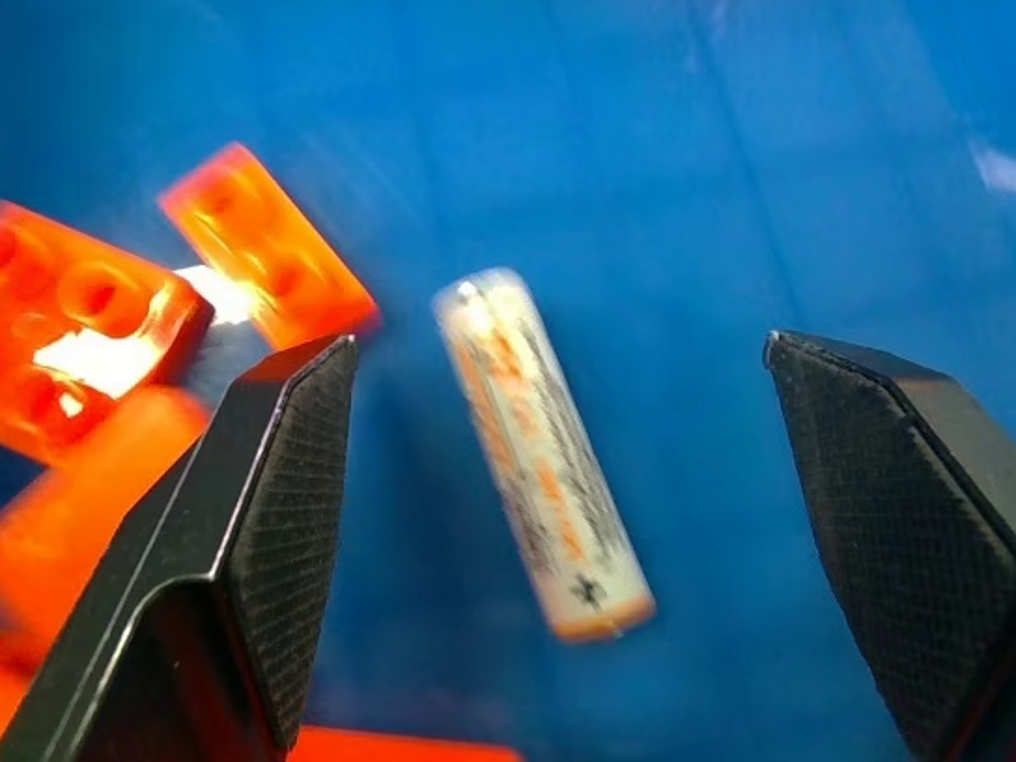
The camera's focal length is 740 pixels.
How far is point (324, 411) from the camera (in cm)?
8.5
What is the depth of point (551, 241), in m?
0.129
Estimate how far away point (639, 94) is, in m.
0.139
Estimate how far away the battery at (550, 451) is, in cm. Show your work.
Real size ≈ 1.5 cm
Opposite edges: (492, 475), (587, 437)
Size in the image = √((587 - 492)² + (475 - 437)²) = 102 px
Distance = focal length · real size / size in the image = 740 · 1.5 / 102 = 10.9 cm
